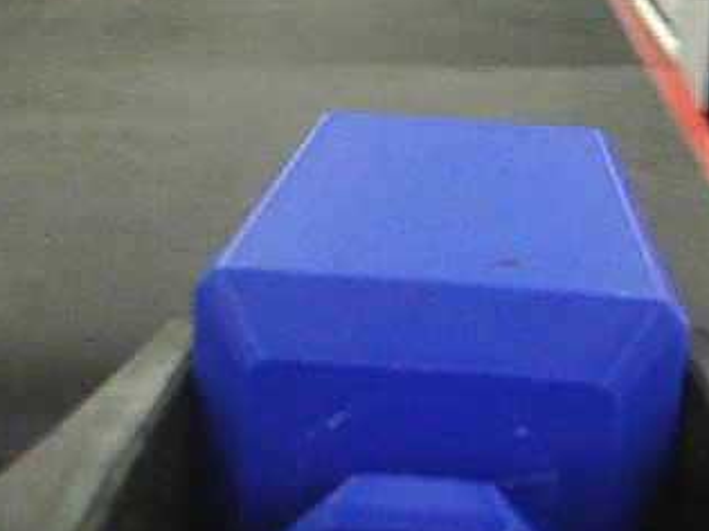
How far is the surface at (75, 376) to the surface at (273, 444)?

~61.3 centimeters

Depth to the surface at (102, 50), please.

~124.2 centimeters

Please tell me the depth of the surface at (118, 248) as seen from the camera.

~80.0 centimeters

